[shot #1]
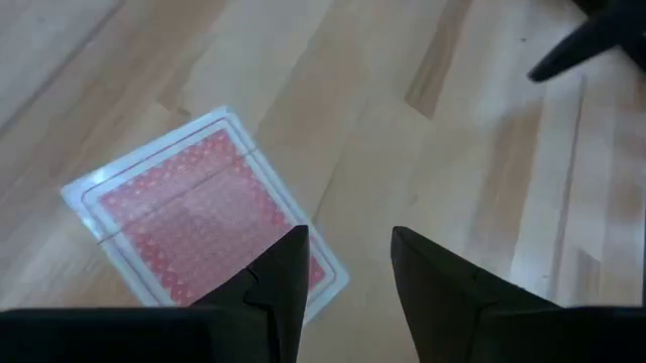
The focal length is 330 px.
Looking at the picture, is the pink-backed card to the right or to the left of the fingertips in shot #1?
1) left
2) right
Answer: 1
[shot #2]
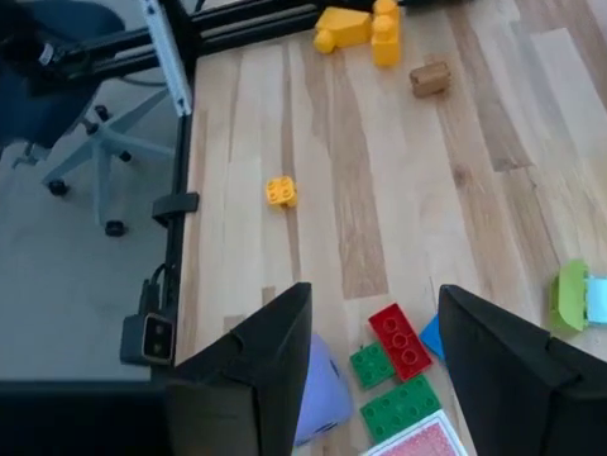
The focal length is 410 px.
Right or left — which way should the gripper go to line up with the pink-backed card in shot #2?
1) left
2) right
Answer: 2
